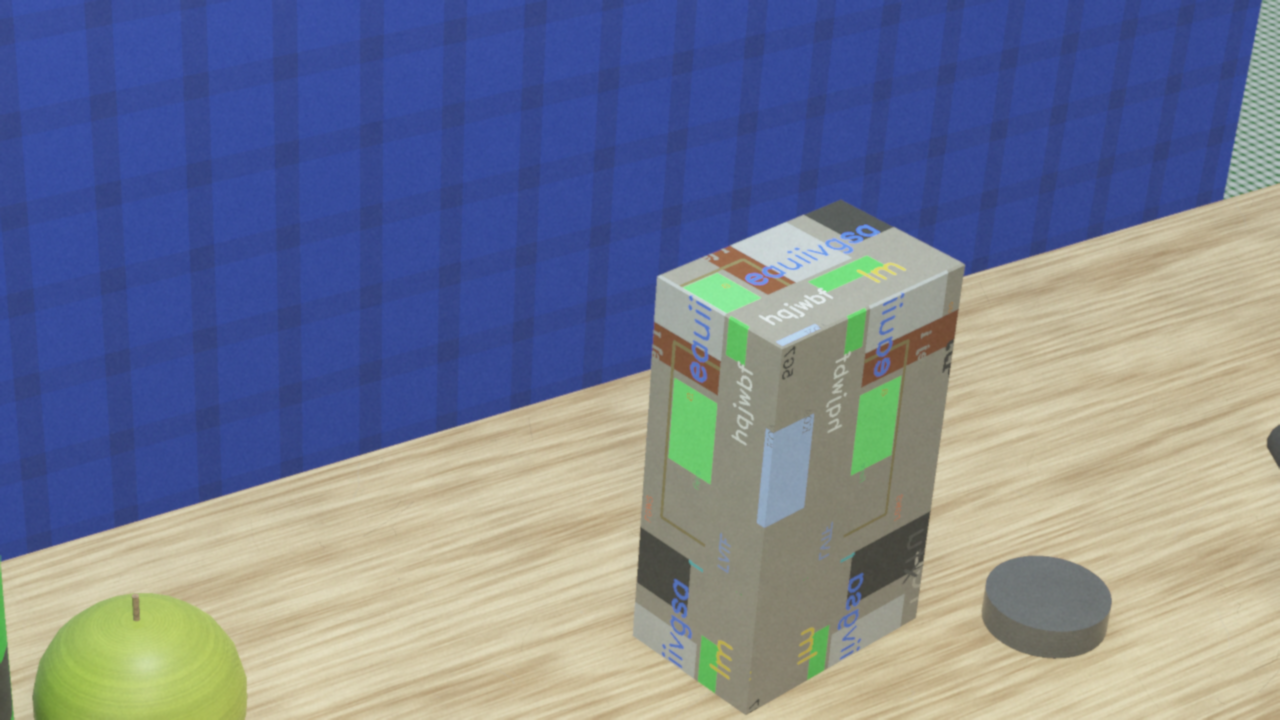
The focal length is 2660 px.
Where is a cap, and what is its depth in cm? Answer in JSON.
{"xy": [1046, 606], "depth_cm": 104.5}
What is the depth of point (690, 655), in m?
1.01
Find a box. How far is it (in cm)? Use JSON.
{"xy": [792, 449], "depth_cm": 94.3}
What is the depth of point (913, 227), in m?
1.65
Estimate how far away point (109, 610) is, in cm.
92.2
